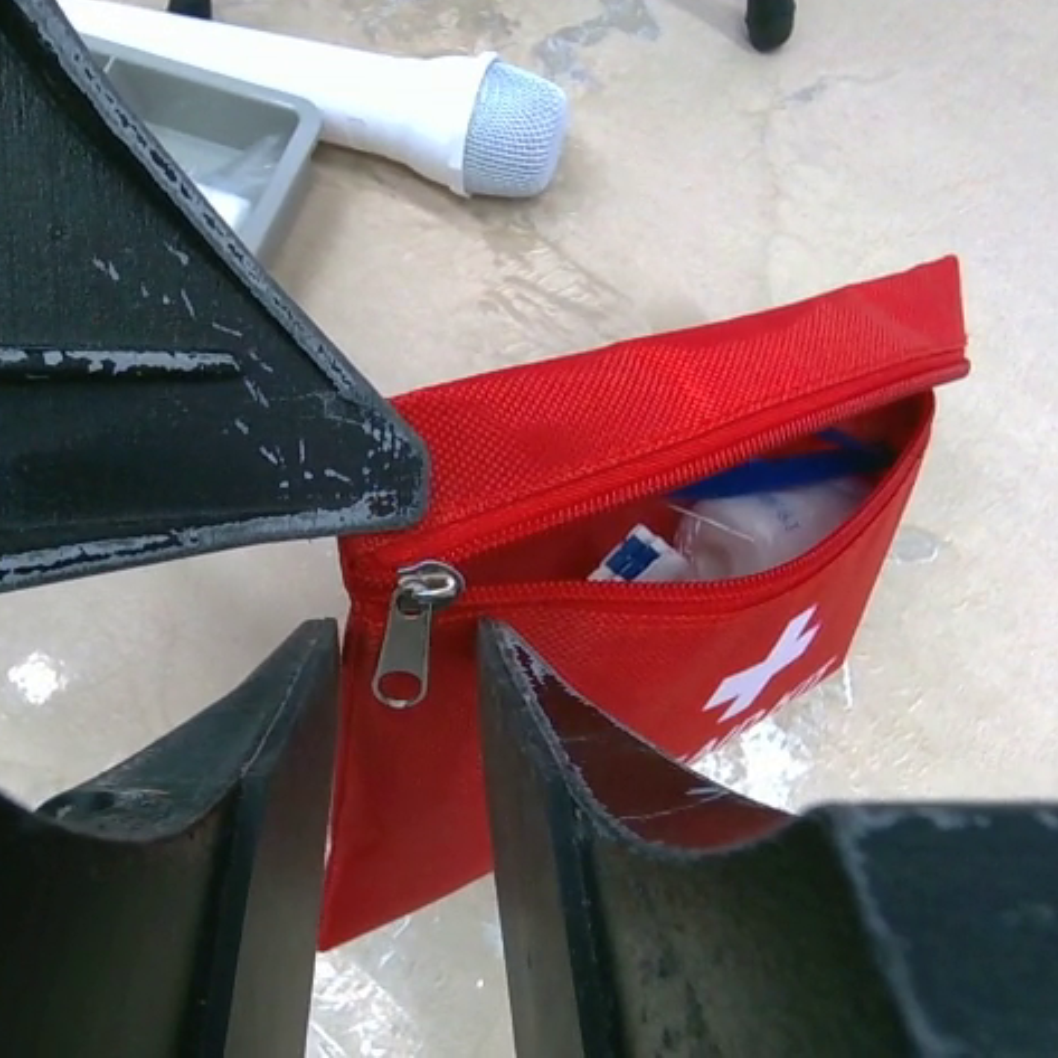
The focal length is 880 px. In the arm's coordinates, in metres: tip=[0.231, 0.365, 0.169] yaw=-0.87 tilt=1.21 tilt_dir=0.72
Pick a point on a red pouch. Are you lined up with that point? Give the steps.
Red pouch: pixel (562, 452)
Going straight down, the gripper lands at: (405, 640)
Offset right in the image ≈ 0.027 m
Offset up in the image ≈ 0.029 m
Image right, in the arm's axes = (cos(yaw), sin(yaw)) = (cos(-0.87), sin(-0.87)) = (0.645, -0.764)
Image up, in the arm's axes = (-sin(yaw), cos(yaw)) = (0.764, 0.645)
Move = offset right * image right + offset up * image up = 0.027 * (0.645, -0.764) + 0.029 * (0.764, 0.645) = (0.040, -0.002) m
Goal = tip + move = (0.231, 0.365) + (0.040, -0.002) = (0.271, 0.363) m
Length of the move = sqrt(0.040^2 + (-0.002)^2) = 0.040 m
Lined up (within 0.02 m)? 0.040 >= 0.02, so no
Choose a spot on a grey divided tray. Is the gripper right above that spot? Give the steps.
Grey divided tray: pixel (220, 124)
Going straight down, the gripper lands at: (405, 640)
Offset right in the image ≈ -0.080 m
Offset up in the image ≈ 0.228 m
Image right, in the arm's axes = (cos(yaw), sin(yaw)) = (cos(-0.87), sin(-0.87)) = (0.645, -0.764)
Image up, in the arm's axes = (-sin(yaw), cos(yaw)) = (0.764, 0.645)
Move = offset right * image right + offset up * image up = -0.080 * (0.645, -0.764) + 0.228 * (0.764, 0.645) = (0.123, 0.208) m
Goal = tip + move = (0.231, 0.365) + (0.123, 0.208) = (0.354, 0.573) m
Length of the move = sqrt(0.123^2 + 0.208^2) = 0.242 m
Lined up (within 0.02 m)? 0.242 >= 0.02, so no
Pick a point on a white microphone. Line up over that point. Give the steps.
White microphone: pixel (473, 124)
Going straight down, the gripper lands at: (405, 640)
Offset right in the image ≈ 0.017 m
Offset up in the image ≈ 0.203 m
Image right, in the arm's axes = (cos(yaw), sin(yaw)) = (cos(-0.87), sin(-0.87)) = (0.645, -0.764)
Image up, in the arm's axes = (-sin(yaw), cos(yaw)) = (0.764, 0.645)
Move = offset right * image right + offset up * image up = 0.017 * (0.645, -0.764) + 0.203 * (0.764, 0.645) = (0.166, 0.118) m
Goal = tip + move = (0.231, 0.365) + (0.166, 0.118) = (0.397, 0.483) m
Length of the move = sqrt(0.166^2 + 0.118^2) = 0.204 m
Lined up before moving (within 0.02 m)? 0.204 >= 0.02, so no
